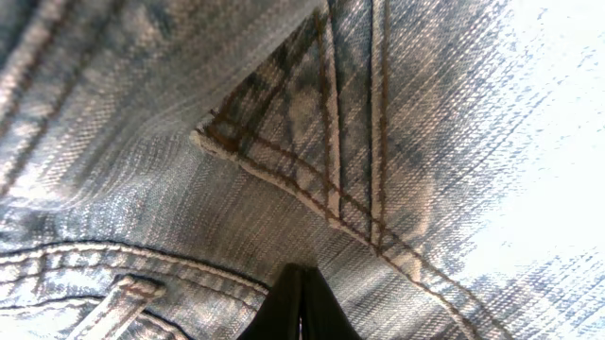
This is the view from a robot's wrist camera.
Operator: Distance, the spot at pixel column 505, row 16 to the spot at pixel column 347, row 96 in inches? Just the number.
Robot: 1.5
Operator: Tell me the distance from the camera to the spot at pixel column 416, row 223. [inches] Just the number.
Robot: 3.3
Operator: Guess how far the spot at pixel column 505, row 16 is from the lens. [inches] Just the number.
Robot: 2.6
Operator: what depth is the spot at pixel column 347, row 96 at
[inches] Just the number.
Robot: 2.9
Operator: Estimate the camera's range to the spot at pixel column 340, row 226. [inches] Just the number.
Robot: 3.3
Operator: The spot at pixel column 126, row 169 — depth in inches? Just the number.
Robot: 3.3
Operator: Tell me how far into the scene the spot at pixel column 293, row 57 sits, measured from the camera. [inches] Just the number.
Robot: 2.9
